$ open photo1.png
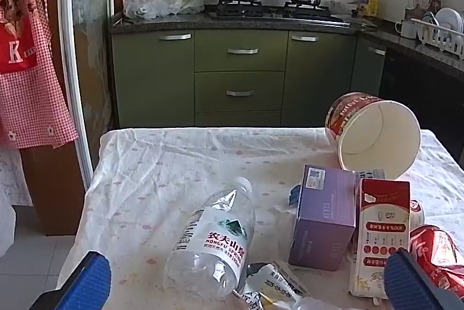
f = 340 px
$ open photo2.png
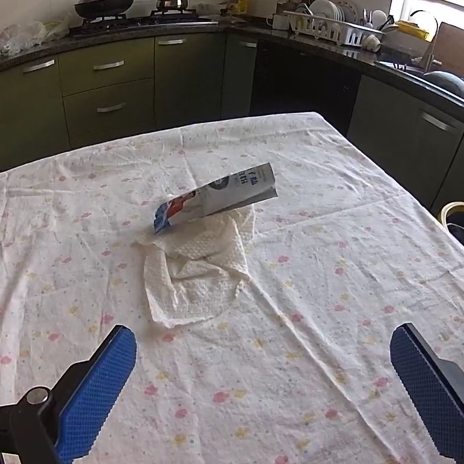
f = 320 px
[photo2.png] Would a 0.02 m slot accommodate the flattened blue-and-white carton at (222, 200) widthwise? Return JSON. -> {"estimate": false}
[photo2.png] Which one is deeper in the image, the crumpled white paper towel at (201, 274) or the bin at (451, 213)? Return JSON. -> {"estimate": "bin"}
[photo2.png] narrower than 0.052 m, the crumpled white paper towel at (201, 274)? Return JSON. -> {"estimate": false}
